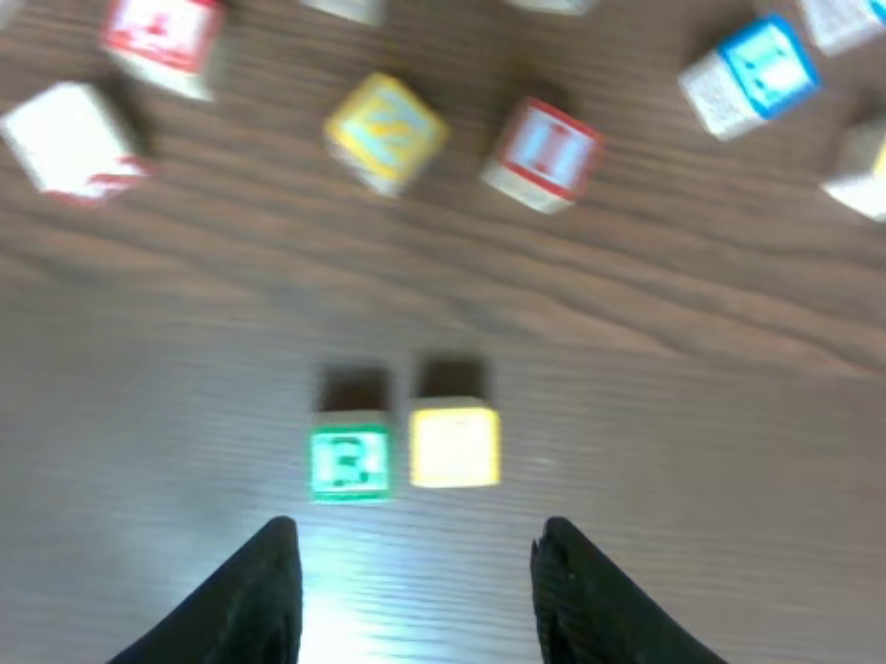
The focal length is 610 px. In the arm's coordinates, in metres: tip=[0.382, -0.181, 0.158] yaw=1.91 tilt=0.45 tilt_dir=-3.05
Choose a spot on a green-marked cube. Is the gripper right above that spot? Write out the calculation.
Green-marked cube: pixel (351, 434)
Going straight down, the gripper lands at: (364, 413)
Gap right in the image ≈ -0.004 m
Gap up in the image ≈ -0.006 m
Image right, in the arm's axes = (cos(yaw), sin(yaw)) = (cos(1.91), sin(1.91)) = (-0.333, 0.943)
Image up, in the arm's axes = (-sin(yaw), cos(yaw)) = (-0.943, -0.333)
Move = gap right × image right + gap up × image up = -0.004 × (-0.333, 0.943) + (-0.006) × (-0.943, -0.333) = (0.007, -0.002) m
New position = tip + move = (0.382, -0.181) + (0.007, -0.002) = (0.389, -0.183) m
Distance to move = √(0.007² + (-0.002)²) = 0.007 m
Lined up (within 0.02 m)? 0.007 < 0.02, so yes
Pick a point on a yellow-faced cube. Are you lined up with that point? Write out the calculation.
Yellow-faced cube: pixel (455, 422)
Going straight down, the gripper lands at: (364, 413)
Gap right in the image ≈ 0.034 m
Gap up in the image ≈ -0.002 m
Image right, in the arm's axes = (cos(yaw), sin(yaw)) = (cos(1.91), sin(1.91)) = (-0.333, 0.943)
Image up, in the arm's axes = (-sin(yaw), cos(yaw)) = (-0.943, -0.333)
Move = gap right × image right + gap up × image up = 0.034 × (-0.333, 0.943) + (-0.002) × (-0.943, -0.333) = (-0.009, 0.033) m
New position = tip + move = (0.382, -0.181) + (-0.009, 0.033) = (0.373, -0.148) m
Distance to move = √((-0.009)² + 0.033²) = 0.034 m
Lined up (within 0.02 m)? 0.034 ≥ 0.02, so no
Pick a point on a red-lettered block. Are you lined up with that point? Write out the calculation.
Red-lettered block: pixel (550, 149)
Going straight down, the gripper lands at: (364, 413)
Gap right in the image ≈ 0.069 m
Gap up in the image ≈ 0.103 m
Image right, in the arm's axes = (cos(yaw), sin(yaw)) = (cos(1.91), sin(1.91)) = (-0.333, 0.943)
Image up, in the arm's axes = (-sin(yaw), cos(yaw)) = (-0.943, -0.333)
Move = gap right × image right + gap up × image up = 0.069 × (-0.333, 0.943) + 0.103 × (-0.943, -0.333) = (-0.120, 0.031) m
New position = tip + move = (0.382, -0.181) + (-0.120, 0.031) = (0.262, -0.150) m
Distance to move = √((-0.120)² + 0.031²) = 0.124 m
Lined up (within 0.02 m)? 0.124 ≥ 0.02, so no
